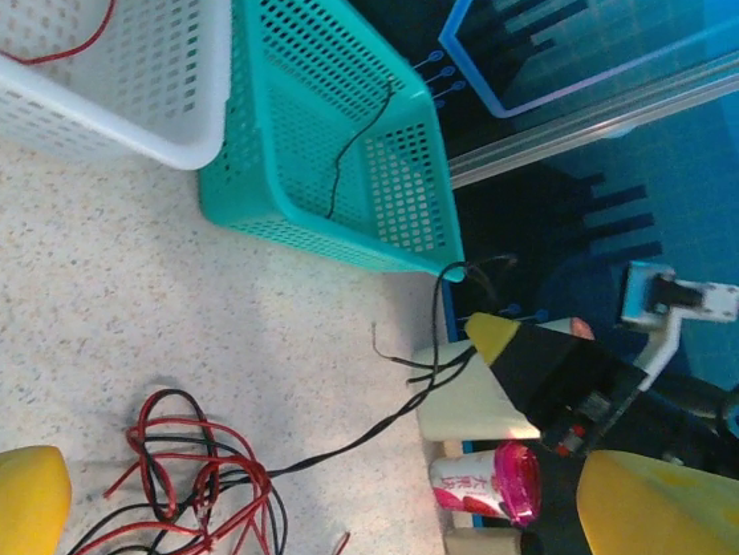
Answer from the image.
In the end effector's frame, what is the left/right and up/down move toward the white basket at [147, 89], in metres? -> Go 0.112m to the left and 0.036m up.
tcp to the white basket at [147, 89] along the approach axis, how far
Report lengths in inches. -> That'd be 10.9in.
